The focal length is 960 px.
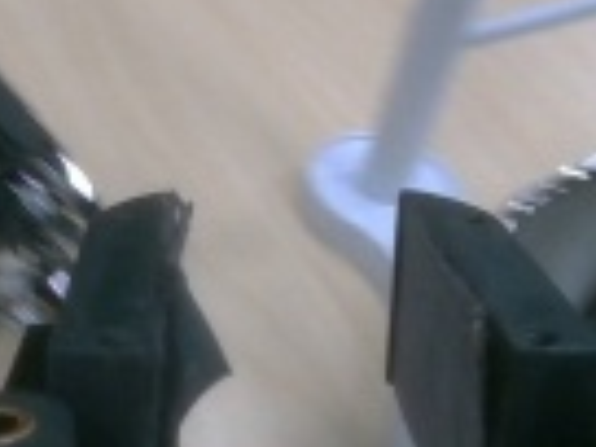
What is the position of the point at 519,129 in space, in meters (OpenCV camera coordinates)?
(0.095, -0.041, 0.425)

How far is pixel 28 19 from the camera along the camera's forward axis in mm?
409

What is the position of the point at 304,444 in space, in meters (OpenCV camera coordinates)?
(0.001, 0.065, 0.285)

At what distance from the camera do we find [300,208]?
358 mm

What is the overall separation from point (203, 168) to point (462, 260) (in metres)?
0.28

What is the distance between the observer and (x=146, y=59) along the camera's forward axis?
1.335 feet

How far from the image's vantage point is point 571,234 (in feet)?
0.87

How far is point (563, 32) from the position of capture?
493 millimetres

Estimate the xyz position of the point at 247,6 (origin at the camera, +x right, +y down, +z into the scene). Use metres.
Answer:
(-0.025, -0.103, 0.451)

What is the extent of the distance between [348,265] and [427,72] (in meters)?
0.07

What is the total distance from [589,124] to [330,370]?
0.20 metres

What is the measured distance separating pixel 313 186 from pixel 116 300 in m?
0.27

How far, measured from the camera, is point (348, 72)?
430 mm

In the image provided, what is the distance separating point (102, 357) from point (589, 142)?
386 millimetres

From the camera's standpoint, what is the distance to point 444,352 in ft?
0.31

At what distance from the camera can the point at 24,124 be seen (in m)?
0.18

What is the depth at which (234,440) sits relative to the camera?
28.0cm
